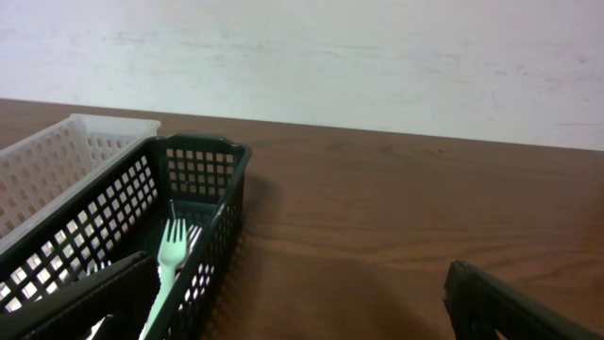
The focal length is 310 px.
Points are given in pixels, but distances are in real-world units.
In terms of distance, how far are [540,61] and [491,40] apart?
93mm

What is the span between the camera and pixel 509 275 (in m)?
0.31

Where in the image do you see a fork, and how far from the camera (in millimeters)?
[169,255], 297 millimeters

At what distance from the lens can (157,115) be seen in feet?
2.04

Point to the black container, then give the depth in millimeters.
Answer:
(142,227), 335 millimeters

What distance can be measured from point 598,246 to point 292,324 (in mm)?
370

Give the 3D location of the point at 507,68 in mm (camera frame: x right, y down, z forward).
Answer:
(351, -169, 512)

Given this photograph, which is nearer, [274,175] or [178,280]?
[178,280]

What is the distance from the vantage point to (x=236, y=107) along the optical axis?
1.978 ft

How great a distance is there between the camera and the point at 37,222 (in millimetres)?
221

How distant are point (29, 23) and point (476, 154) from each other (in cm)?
85.3

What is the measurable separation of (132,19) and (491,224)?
0.65 metres

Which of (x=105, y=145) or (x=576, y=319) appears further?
(x=105, y=145)

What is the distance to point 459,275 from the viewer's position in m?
0.09

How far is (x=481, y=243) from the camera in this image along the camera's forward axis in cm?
35.1

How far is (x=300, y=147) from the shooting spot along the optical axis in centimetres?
53.4

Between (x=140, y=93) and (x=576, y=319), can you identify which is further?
(x=140, y=93)

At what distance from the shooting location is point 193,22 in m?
0.53

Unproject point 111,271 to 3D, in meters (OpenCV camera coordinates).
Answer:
(-0.051, 0.028, 0.083)
